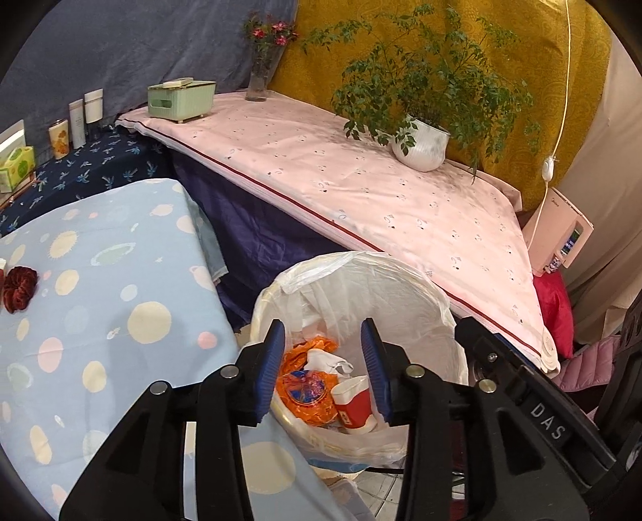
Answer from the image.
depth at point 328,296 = 13.6 inches
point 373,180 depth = 19.0 inches
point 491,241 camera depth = 17.8 inches
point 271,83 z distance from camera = 38.2 inches
